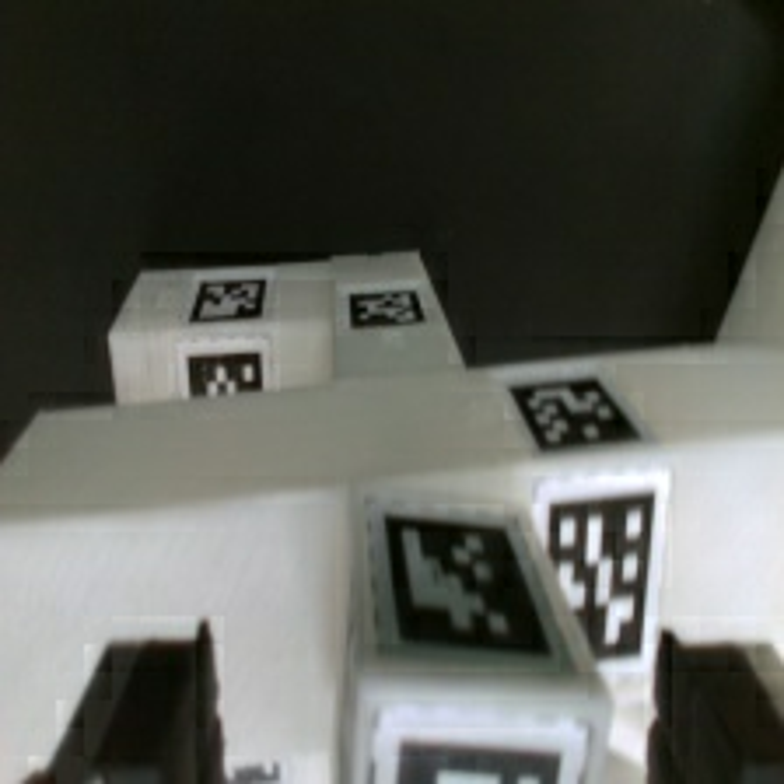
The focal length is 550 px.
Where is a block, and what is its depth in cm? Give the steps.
Pixel: (467, 659)
Opposite edges: (351, 640), (582, 640)
Apparent size = 582 - 351 = 231 px
Physical size: about 3.1 cm
Distance from the camera = focal length * physical size / apparent size = 550 * 3.1 / 231 = 7.4 cm
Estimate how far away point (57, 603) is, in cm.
9.1
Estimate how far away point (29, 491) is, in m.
0.093
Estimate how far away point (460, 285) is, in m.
0.192
